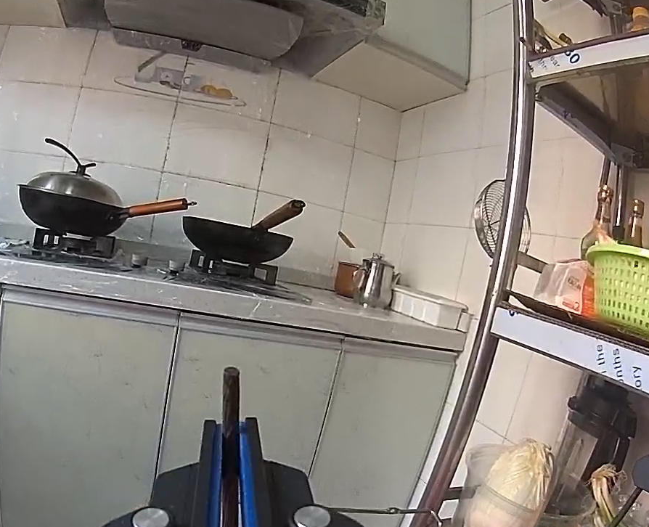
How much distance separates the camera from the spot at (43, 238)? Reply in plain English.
Estimated at 0.97 metres.

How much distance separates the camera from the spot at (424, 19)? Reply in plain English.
Estimated at 1.28 metres.

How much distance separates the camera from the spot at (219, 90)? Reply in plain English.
Estimated at 1.45 metres.

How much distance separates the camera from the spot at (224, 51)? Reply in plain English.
Estimated at 1.43 metres.

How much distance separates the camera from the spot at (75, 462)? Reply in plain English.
Estimated at 0.83 metres.

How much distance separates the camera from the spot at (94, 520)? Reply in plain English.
Estimated at 0.86 metres.

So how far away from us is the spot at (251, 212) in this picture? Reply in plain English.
Depth: 1.53 metres.

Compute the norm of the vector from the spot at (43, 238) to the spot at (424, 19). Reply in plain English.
Roughly 1.31 metres in a straight line.

